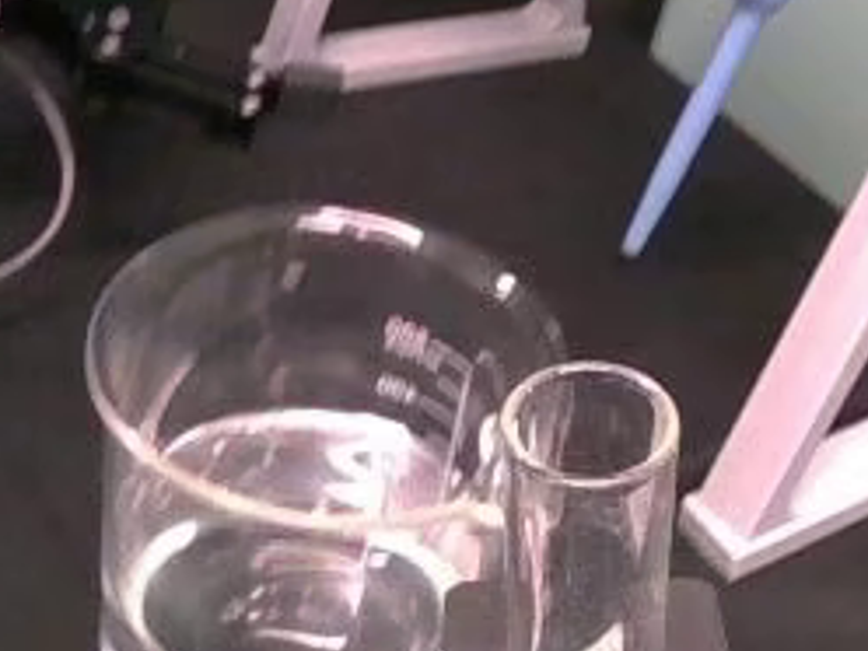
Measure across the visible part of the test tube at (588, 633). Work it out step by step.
True size ≈ 1.5 cm
Edge pixels: (512, 633), (663, 633)
Size in the image = 663 - 512 = 151 px
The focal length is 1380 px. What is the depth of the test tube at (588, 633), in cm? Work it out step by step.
Distance from the camera = focal length × true size / size in the image = 1380 × 1.5 / 151 = 13.7 cm
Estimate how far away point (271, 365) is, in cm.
32.6
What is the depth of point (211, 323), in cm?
30.9
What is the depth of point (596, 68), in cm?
66.1
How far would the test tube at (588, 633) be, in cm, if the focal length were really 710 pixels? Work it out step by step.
Distance from the camera = focal length × true size / size in the image = 710 × 1.5 / 151 = 7.1 cm
